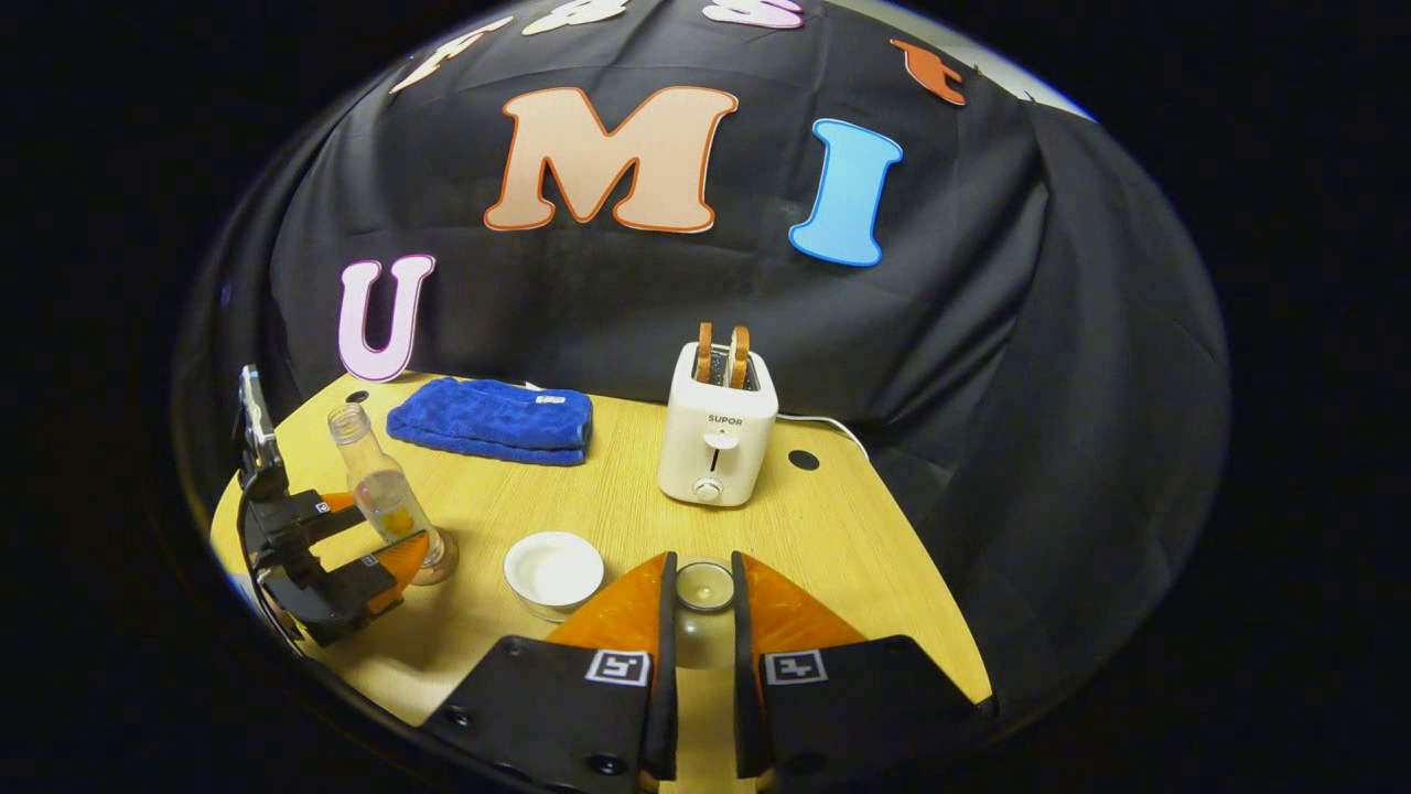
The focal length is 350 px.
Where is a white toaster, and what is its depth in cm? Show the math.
Pixel: (718, 415)
Endpoints: (666, 417), (769, 435)
Size in pixels = sqrt((769 - 666)^2 + (435 - 417)^2) = 105 px
True size: about 11.5 cm
Distance = focal length * true size / size in pixels = 350 * 11.5 / 105 = 38.3 cm
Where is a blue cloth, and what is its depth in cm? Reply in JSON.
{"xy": [472, 417], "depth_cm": 45.1}
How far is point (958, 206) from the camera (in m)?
0.413
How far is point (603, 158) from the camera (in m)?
0.387
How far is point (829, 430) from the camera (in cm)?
67.5
